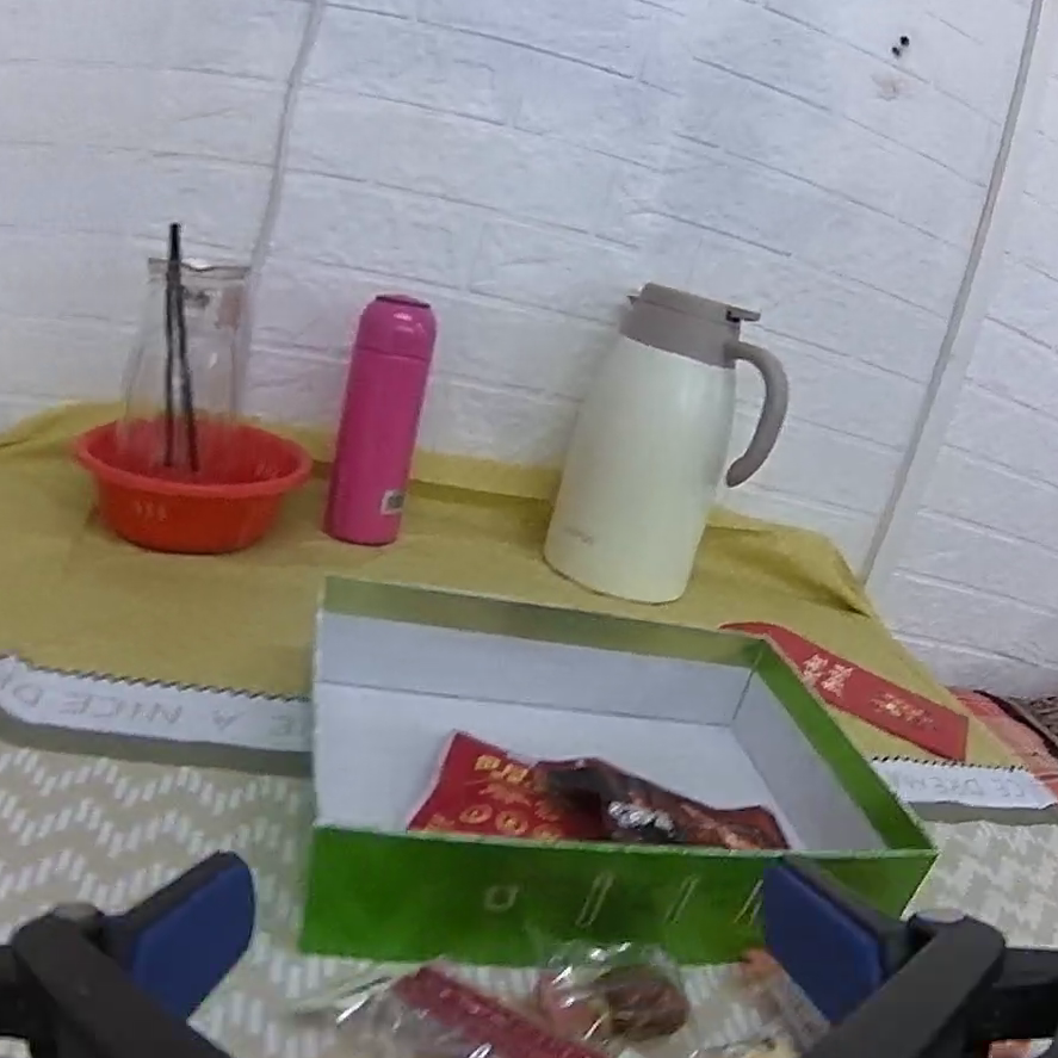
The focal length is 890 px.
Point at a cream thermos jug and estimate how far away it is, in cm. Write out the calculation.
Pixel: (657, 441)
Edge pixels: (593, 591), (734, 305)
Apparent size = √((734 − 593)² + (591 − 305)²) = 319 px
Actual size ≈ 26.4 cm
Depth = focal length × actual size ÷ apparent size = 890 × 26.4 ÷ 319 = 73.7 cm
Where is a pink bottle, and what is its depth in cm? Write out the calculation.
Pixel: (383, 420)
Edge pixels: (341, 413), (418, 426)
Apparent size = √((418 − 341)² + (426 − 413)²) = 78 px
Actual size ≈ 6.2 cm
Depth = focal length × actual size ÷ apparent size = 890 × 6.2 ÷ 78 = 70.7 cm
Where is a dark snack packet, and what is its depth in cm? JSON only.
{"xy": [661, 817], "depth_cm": 40.9}
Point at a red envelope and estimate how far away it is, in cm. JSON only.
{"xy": [855, 685], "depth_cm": 69.2}
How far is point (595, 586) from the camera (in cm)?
74.3
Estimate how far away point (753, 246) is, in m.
0.734
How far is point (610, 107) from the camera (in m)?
0.655
